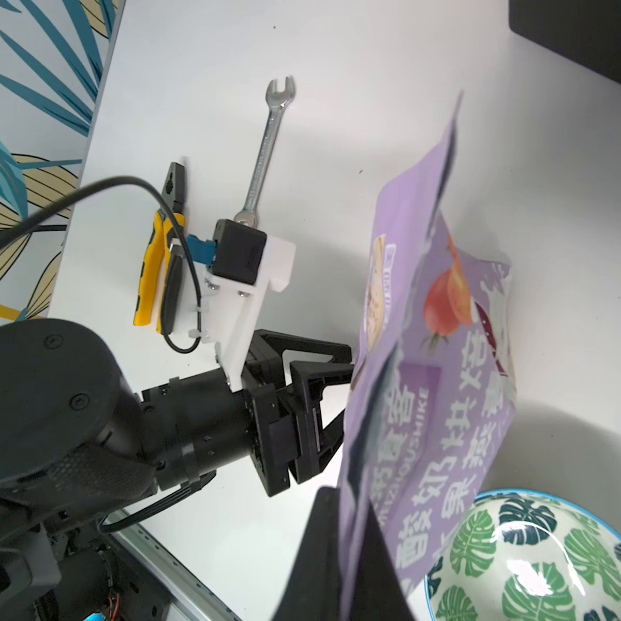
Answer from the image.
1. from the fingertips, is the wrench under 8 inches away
No
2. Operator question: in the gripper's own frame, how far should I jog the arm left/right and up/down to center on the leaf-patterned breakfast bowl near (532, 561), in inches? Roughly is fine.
Right: 5 inches, down: 7 inches
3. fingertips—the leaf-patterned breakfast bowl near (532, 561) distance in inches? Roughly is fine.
About 9 inches
